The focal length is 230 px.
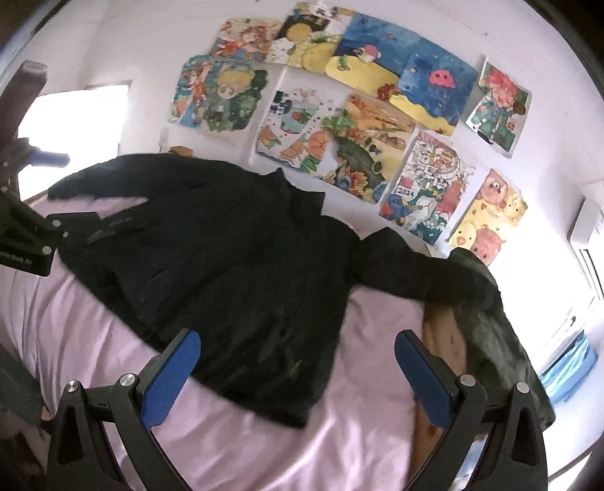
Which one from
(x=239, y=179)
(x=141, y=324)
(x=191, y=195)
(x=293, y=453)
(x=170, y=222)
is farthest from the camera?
(x=239, y=179)

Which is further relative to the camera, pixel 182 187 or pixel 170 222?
pixel 182 187

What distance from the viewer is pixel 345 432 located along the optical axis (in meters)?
0.24

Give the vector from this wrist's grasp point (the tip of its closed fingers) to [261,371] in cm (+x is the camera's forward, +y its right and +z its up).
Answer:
(13.1, -4.6, -9.7)

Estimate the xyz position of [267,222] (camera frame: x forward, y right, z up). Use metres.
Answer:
(0.625, -0.084, 0.111)

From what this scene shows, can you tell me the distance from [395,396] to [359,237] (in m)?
0.50

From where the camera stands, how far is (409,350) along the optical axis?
9.2 centimetres

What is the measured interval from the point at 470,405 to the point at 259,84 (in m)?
1.01

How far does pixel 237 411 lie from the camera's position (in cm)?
23.4

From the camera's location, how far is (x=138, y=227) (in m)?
0.35

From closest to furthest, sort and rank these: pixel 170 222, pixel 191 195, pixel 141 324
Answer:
pixel 141 324
pixel 170 222
pixel 191 195

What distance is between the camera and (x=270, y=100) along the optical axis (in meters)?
0.73

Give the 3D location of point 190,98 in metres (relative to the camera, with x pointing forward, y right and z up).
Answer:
(0.783, -0.498, 0.762)

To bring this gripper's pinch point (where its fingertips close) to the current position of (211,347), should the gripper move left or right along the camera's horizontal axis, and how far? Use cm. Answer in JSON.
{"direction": "left", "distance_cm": 10.9}

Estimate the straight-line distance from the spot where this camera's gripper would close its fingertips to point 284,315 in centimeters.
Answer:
22.6

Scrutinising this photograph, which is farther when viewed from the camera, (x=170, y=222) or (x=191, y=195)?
(x=191, y=195)

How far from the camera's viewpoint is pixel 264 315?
12.72 inches

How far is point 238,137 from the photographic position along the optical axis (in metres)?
0.83

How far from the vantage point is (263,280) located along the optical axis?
42.1 centimetres

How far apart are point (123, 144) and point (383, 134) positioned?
1.47 metres

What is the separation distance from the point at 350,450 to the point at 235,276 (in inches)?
12.53

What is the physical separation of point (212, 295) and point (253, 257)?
209mm

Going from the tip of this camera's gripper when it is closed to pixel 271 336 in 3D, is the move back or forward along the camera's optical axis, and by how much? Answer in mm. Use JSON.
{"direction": "forward", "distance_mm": 176}

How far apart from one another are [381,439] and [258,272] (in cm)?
36.3

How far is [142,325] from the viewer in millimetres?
248

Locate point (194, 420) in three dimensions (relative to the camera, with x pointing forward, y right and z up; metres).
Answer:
(0.201, -0.119, -0.181)

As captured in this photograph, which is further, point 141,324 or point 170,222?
point 170,222
